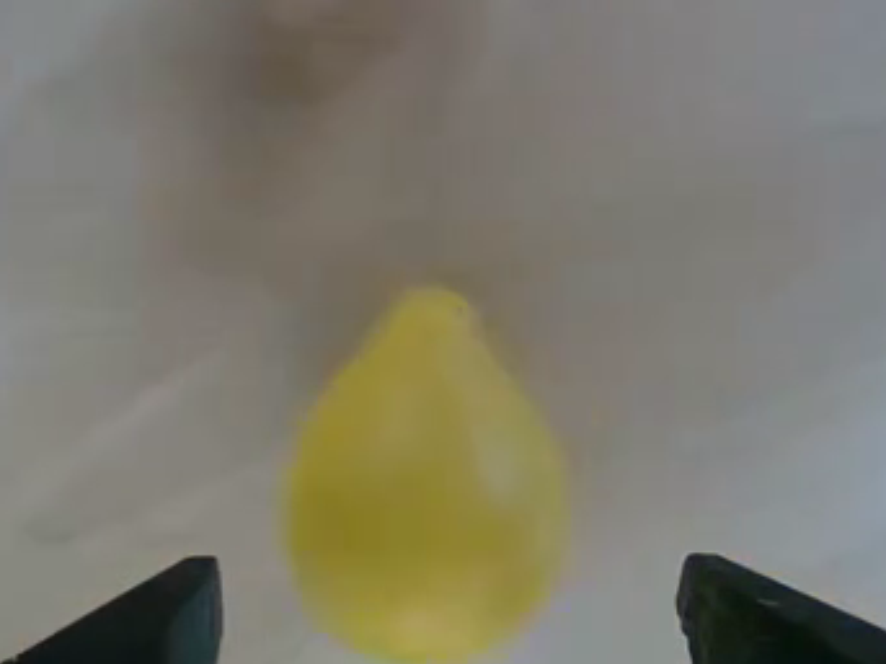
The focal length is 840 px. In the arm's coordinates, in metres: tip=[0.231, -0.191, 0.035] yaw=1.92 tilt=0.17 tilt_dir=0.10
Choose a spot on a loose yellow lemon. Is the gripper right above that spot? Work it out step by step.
Loose yellow lemon: at (422, 479)
Going straight down, the gripper lands at: (421, 448)
Error right in the image ≈ 0.000 m
Error up in the image ≈ -0.005 m
Image right, in the arm's axes = (cos(yaw), sin(yaw)) = (cos(1.92), sin(1.92)) = (-0.342, 0.940)
Image up, in the arm's axes = (-sin(yaw), cos(yaw)) = (-0.940, -0.342)
Move = error right · image right + error up · image up = 0.000 · (-0.342, 0.940) + (-0.005) · (-0.940, -0.342) = (0.005, 0.002) m
Goal = tip + move = (0.231, -0.191) + (0.005, 0.002) = (0.236, -0.189) m
Distance to move = √(0.005² + 0.002²) = 0.005 m
Lined up (within 0.02 m)? 0.005 < 0.02, so yes
